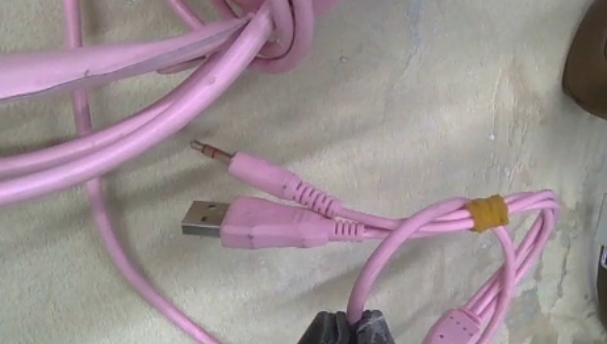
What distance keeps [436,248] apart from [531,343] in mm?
86

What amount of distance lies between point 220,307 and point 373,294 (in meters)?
0.06

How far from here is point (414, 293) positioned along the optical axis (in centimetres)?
23.2

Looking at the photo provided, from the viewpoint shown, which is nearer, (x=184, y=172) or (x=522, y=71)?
(x=184, y=172)

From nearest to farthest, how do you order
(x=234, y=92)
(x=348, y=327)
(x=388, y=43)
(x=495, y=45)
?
1. (x=348, y=327)
2. (x=234, y=92)
3. (x=388, y=43)
4. (x=495, y=45)

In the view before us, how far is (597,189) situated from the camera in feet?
0.92

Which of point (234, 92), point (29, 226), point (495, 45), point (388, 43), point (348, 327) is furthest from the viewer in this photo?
point (495, 45)

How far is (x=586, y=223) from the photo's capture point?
0.28 metres

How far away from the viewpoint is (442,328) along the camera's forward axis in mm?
187

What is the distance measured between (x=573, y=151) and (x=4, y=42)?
23.8 cm

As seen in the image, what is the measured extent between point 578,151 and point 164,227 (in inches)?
7.96

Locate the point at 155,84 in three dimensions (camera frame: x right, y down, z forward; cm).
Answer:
(-4.4, -2.6, 18.3)

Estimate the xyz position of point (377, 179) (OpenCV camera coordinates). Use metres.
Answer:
(0.029, 0.003, 0.220)

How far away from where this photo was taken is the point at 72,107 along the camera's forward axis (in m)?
0.17

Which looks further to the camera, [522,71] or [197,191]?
[522,71]

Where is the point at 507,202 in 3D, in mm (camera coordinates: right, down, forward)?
(61, 9, 163)

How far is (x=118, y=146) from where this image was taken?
127 mm

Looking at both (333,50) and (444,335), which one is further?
(333,50)

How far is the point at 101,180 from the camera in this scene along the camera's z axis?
0.583 ft

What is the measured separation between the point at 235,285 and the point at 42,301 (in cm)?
5.8

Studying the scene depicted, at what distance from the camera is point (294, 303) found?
20.8 cm

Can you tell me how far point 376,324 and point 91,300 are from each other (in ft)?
0.32

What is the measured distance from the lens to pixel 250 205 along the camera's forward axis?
6.58 inches
